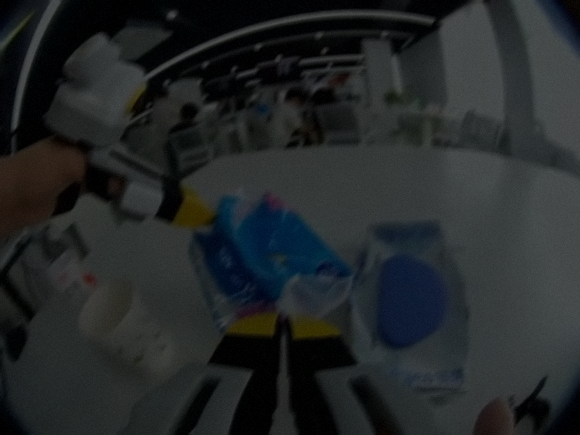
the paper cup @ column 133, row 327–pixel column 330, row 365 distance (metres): 0.150
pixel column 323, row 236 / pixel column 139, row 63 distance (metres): 4.843
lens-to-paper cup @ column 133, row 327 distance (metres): 0.117
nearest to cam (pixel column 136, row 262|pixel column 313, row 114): pixel column 136, row 262
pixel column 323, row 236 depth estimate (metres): 0.300
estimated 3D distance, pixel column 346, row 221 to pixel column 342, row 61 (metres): 5.992
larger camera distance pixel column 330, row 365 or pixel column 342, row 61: pixel column 342, row 61
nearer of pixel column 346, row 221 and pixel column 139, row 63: pixel column 346, row 221
